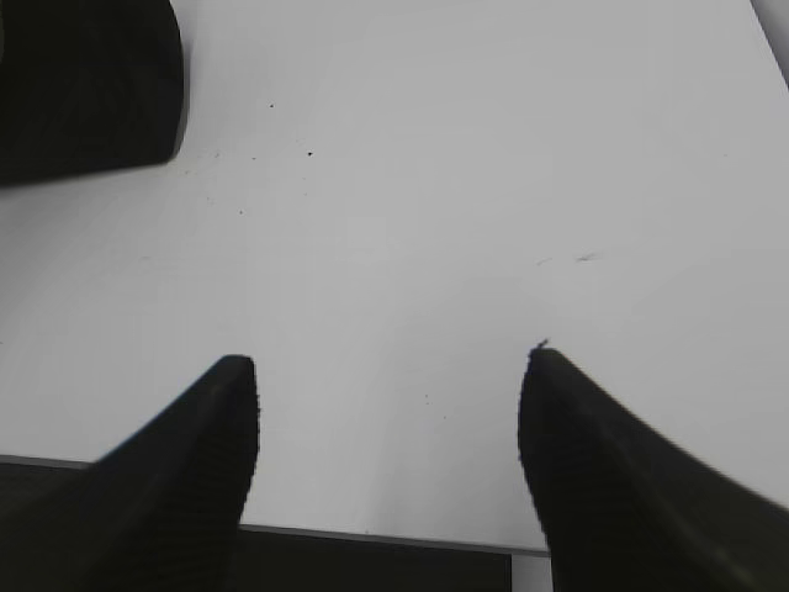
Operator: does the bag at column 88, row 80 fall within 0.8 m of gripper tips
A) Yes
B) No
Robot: A
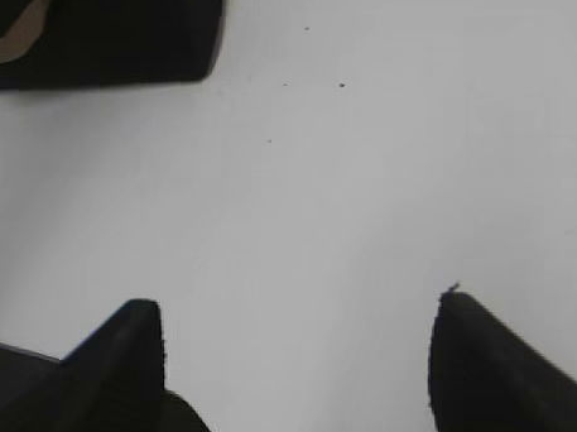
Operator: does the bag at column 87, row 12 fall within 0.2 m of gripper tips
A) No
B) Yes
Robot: A
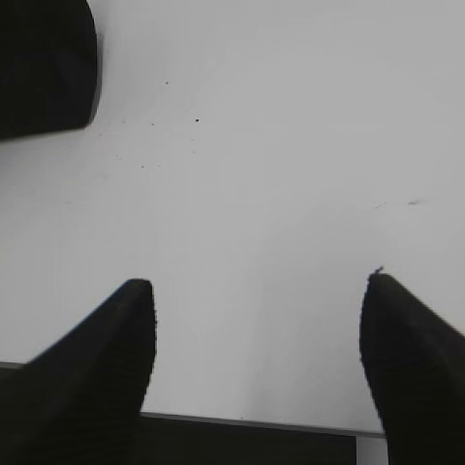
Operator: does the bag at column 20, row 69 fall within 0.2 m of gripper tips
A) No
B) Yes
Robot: A
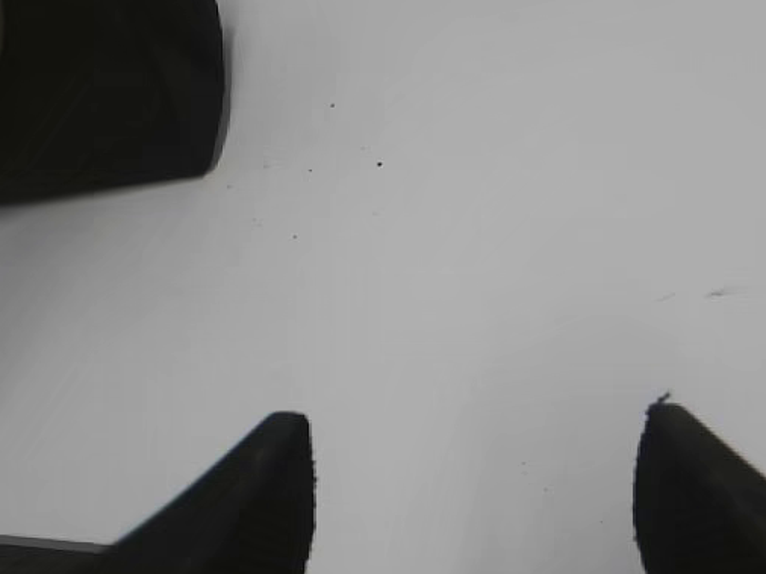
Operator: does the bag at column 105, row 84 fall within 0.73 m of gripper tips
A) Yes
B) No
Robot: A
